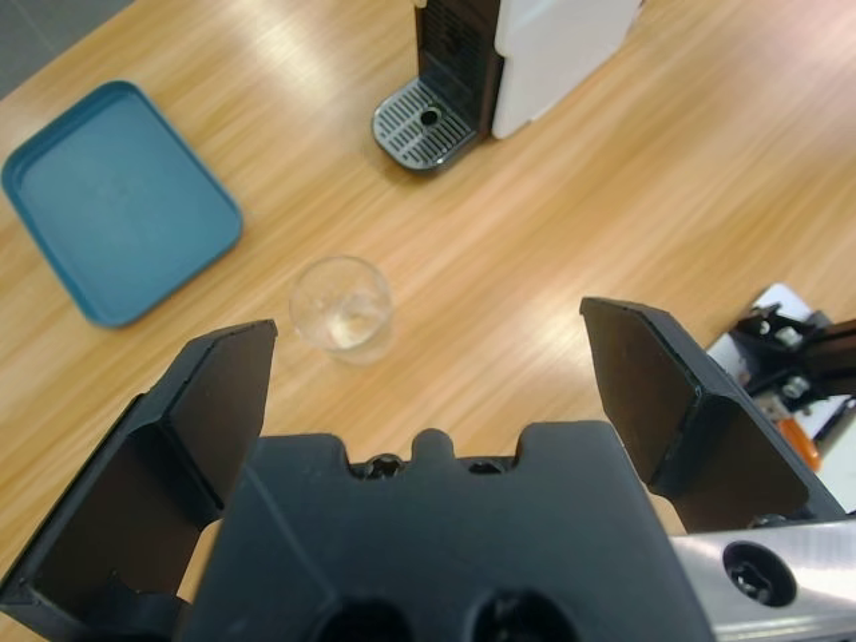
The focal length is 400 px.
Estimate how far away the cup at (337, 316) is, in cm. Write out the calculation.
Physical size: about 8.7 cm
Edges: (322, 348), (365, 261)
Apparent size = sqrt((365 - 322)^2 + (348 - 261)^2) = 97 px
Distance from the camera = focal length * physical size / apparent size = 400 * 8.7 / 97 = 35.9 cm
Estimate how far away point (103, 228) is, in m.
0.378
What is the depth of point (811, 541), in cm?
4.9
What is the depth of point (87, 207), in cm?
38.2
